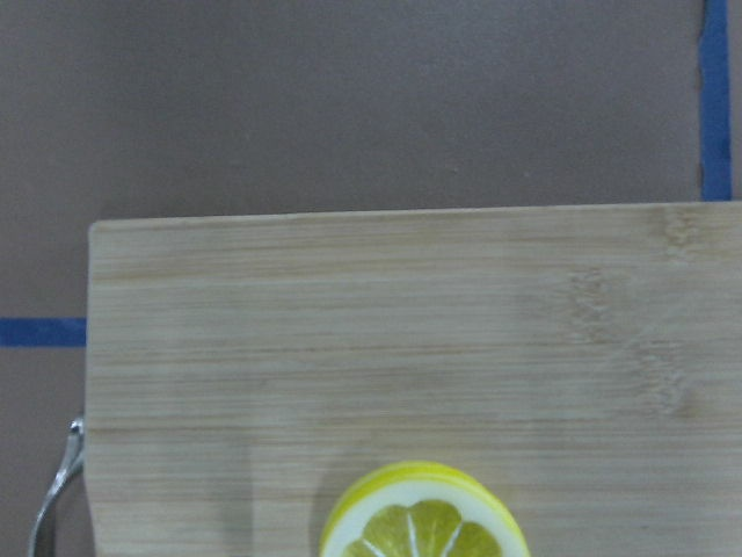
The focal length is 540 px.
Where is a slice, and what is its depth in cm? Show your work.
Position in the image: (410, 510)
Endpoints: (334, 509), (506, 509)
Size in the image = 506 - 334 = 172 px
True size ≈ 5.0 cm
Distance from the camera = focal length × true size / size in the image = 540 × 5.0 / 172 = 15.7 cm
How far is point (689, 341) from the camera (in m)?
0.169
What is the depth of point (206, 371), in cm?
17.4
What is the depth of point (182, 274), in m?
0.175
